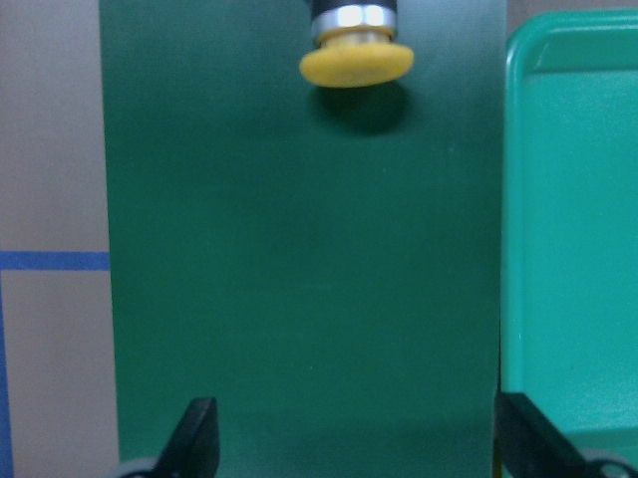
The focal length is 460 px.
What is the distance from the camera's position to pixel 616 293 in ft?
0.836

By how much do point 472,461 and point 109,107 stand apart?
0.198m

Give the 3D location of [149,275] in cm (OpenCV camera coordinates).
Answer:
(-6.6, 1.4, 17.9)

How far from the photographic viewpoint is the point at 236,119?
0.577ft

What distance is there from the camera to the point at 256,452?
0.186 meters

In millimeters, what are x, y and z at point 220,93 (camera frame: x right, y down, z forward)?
(-38, -55, 175)

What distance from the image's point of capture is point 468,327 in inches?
7.18

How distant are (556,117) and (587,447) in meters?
0.186

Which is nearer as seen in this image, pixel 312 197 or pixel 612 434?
pixel 312 197

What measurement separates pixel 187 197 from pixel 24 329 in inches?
5.60

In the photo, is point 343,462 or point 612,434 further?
point 612,434

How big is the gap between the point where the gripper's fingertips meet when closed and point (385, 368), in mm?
28

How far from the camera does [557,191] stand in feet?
0.814

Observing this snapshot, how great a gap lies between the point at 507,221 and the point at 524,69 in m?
0.077

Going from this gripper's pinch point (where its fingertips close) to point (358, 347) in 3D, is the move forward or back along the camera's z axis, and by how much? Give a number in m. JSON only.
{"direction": "forward", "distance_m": 0.023}

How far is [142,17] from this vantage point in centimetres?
17.2

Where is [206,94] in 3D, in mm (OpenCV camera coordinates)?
(-43, -55, 175)

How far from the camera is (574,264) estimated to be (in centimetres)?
25.2

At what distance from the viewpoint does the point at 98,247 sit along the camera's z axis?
9.58 inches

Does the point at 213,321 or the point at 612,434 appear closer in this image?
the point at 213,321

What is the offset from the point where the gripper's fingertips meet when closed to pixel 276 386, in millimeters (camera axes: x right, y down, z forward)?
(-29, 1, 24)

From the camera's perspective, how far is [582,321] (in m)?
0.255

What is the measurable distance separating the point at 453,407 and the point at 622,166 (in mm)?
165

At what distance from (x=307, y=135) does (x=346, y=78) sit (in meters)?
0.026

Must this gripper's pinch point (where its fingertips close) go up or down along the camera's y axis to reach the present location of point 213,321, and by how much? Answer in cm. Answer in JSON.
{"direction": "up", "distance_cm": 2.6}
